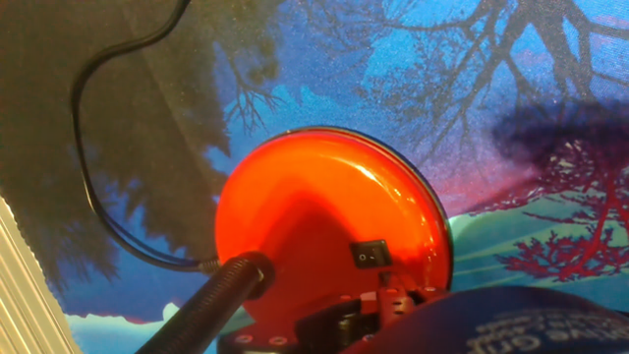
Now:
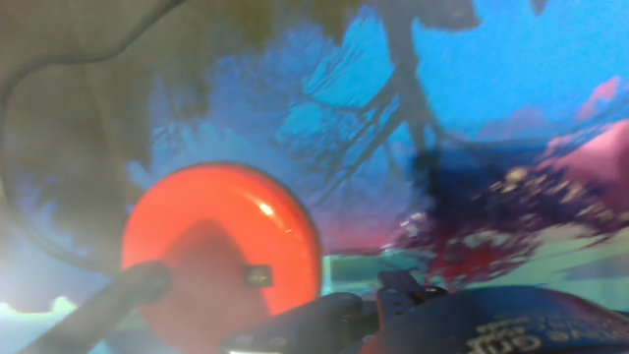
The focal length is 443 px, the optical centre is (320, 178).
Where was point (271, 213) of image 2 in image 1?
[374, 178]
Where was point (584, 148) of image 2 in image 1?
out of view
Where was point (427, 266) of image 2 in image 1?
[593, 210]
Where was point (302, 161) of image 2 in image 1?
[399, 107]
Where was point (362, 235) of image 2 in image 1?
[492, 185]
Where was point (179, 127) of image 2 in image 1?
[250, 98]
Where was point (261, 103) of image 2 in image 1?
[338, 46]
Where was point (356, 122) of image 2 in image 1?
[462, 40]
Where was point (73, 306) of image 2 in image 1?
[179, 308]
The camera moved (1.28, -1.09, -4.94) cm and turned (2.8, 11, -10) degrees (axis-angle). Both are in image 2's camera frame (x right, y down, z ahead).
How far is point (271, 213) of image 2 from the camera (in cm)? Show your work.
Same point in image 1: (374, 178)
Lens distortion: small
Without the rotation = (374, 178) rotated by (-2.8, -11, 10) degrees = (286, 202)
Shift in x = 286 - 271 = 15 px
Pixels from centre = 286 - 320 = -34 px
Depth = (focal length * move right - pixels from centre * move ahead) / shift = (443 * 1.28 - (-34) * (-4.94)) / 15 = (567.04 - 167.96) / 15 = 399.08 / 15 = 26.6 cm
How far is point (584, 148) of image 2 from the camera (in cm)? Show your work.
Same point in image 1: out of view, so can't triangulate
Depth: about 23.9 cm
